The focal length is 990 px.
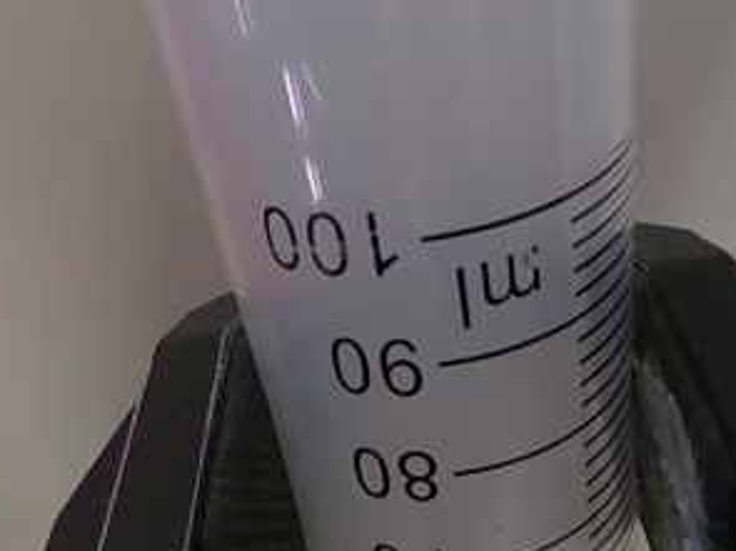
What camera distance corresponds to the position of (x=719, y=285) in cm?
7.5

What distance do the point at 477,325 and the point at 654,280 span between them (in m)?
0.016

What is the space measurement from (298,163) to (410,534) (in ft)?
0.105

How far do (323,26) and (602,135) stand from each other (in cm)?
2.1

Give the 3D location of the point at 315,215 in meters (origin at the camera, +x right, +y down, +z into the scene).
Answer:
(-0.004, -0.004, 0.067)

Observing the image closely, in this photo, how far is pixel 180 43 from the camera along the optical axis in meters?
0.068

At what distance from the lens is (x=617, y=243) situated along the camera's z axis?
7.3 centimetres

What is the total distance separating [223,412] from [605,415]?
0.030 m

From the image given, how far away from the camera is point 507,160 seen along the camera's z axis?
0.066 meters

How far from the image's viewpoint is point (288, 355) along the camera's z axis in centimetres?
7.5

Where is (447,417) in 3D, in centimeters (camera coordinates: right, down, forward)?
(0.6, 1.0, 7.3)

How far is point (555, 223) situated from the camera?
2.70 inches

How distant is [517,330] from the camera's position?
0.231 feet

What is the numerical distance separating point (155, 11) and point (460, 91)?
0.074 feet

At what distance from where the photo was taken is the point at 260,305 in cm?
7.4

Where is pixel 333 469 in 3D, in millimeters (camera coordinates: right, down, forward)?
(-3, 15, 79)

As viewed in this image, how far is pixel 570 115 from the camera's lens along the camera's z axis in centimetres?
6.7
